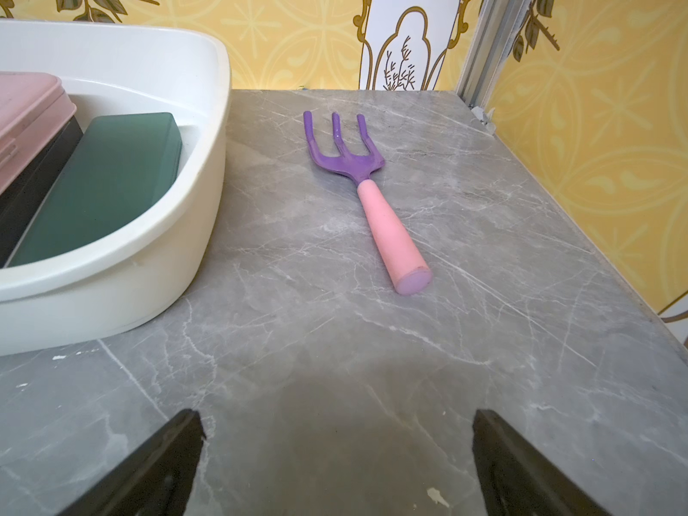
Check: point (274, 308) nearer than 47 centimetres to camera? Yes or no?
yes
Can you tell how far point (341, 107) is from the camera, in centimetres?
37.8 centimetres
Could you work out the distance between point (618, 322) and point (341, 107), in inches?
13.4 inches
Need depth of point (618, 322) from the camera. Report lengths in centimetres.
21.6 centimetres
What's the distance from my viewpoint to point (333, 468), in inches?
5.6 inches
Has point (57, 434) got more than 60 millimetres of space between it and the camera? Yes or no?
yes
